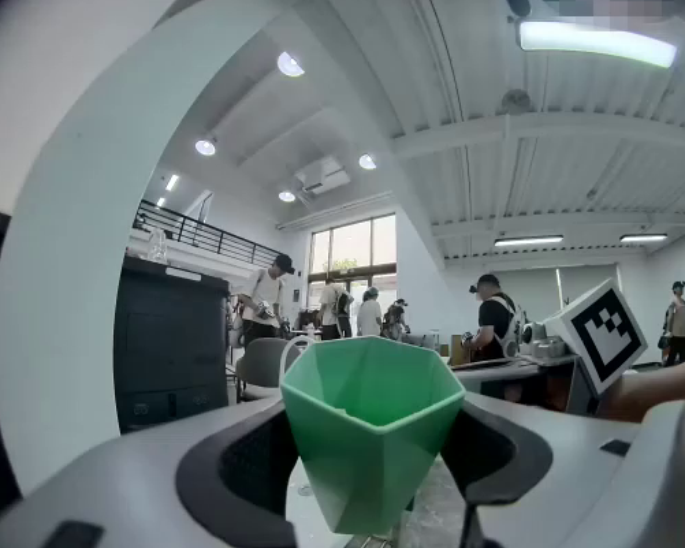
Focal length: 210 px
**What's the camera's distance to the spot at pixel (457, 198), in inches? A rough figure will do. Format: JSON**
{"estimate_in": 102}

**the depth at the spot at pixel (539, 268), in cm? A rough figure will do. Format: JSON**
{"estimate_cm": 369}

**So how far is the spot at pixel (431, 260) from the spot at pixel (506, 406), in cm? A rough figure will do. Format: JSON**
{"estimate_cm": 539}

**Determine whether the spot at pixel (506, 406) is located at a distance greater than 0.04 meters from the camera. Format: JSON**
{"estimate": true}

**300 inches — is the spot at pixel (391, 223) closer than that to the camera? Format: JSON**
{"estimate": true}

